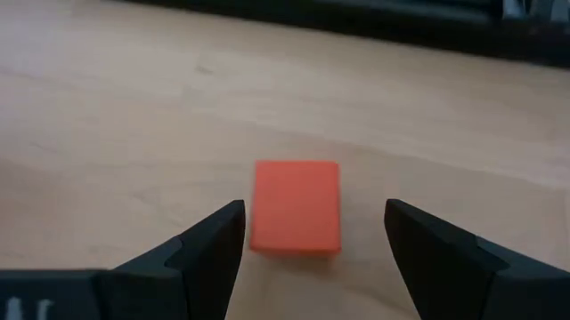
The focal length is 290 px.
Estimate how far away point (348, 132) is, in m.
0.132
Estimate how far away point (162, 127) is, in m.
0.140
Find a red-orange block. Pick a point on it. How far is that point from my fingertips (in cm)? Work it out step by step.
Where the fingertips would meet: at (314, 210), depth ≈ 10.9 cm
Red-orange block: at (296, 223), depth ≈ 9.5 cm
Ahead = object depth - fingertip depth = 9.5 - 10.9 = -1.4 cm
Right of the fingertips ≈ -0.7 cm
Down from the fingertips ≈ 0.2 cm
Straight-line distance = √(ahead² + right² + down²) = √((-1.4)² + (-0.7)² + 0.2²) = 1.6 cm
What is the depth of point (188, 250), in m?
0.066
